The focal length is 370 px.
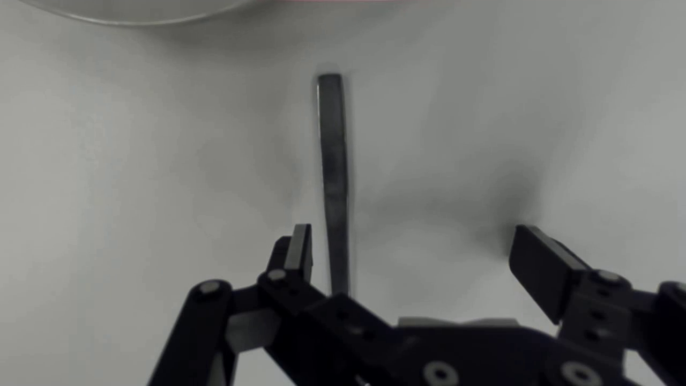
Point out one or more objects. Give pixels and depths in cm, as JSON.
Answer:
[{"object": "plate", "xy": [134, 20], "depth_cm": 13.1}, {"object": "knife", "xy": [334, 160], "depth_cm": 15.8}]

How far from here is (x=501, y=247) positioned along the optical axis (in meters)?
0.160

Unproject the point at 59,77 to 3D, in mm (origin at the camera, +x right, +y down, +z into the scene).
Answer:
(-129, -53, 170)

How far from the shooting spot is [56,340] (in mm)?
236

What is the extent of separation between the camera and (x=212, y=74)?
0.513ft

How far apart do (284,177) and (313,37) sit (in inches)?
2.38

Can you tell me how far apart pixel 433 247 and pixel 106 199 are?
165mm

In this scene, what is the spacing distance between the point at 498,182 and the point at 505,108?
0.098ft

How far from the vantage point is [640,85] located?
130mm

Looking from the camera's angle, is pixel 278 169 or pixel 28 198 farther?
pixel 28 198

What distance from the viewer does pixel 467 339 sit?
8.4cm

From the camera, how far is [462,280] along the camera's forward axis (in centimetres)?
16.8

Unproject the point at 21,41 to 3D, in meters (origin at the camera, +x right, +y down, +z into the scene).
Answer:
(-0.144, -0.069, 0.167)

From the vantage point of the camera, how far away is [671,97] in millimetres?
129

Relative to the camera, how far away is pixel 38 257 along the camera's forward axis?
0.213m

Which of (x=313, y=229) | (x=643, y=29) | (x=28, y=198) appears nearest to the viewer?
(x=643, y=29)

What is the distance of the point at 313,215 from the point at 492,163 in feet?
0.264
